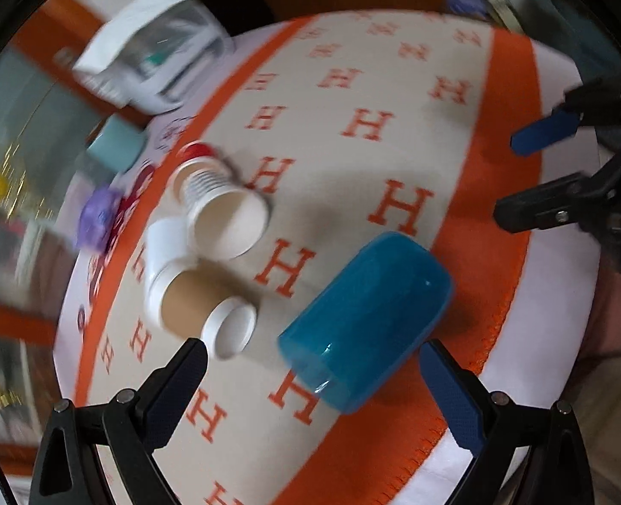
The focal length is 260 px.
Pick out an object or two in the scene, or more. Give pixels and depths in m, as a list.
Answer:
- translucent blue plastic cup [365,316]: 0.136 m

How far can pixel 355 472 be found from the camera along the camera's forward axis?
5.82 inches

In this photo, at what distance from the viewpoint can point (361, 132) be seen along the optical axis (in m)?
0.251

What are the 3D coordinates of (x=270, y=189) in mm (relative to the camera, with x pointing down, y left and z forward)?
(-67, 42, 270)

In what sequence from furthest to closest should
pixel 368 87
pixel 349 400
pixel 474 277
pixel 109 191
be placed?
pixel 109 191 → pixel 368 87 → pixel 474 277 → pixel 349 400

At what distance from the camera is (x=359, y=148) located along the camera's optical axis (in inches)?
9.64

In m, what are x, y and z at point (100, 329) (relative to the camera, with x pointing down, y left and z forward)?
(0.128, 0.369, 0.338)

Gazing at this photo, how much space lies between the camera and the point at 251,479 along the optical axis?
0.171 metres

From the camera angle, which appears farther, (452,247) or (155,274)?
(155,274)

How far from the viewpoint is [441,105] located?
226mm

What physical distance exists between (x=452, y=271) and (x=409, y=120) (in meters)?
0.162

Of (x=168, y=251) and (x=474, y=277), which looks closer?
(x=474, y=277)

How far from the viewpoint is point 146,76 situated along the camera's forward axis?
14.56 inches

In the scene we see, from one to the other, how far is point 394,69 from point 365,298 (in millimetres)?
306

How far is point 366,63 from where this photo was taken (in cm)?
29.3

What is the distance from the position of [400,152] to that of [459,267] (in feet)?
0.394

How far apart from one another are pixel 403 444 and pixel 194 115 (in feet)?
1.878

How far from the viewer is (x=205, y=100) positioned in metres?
0.432
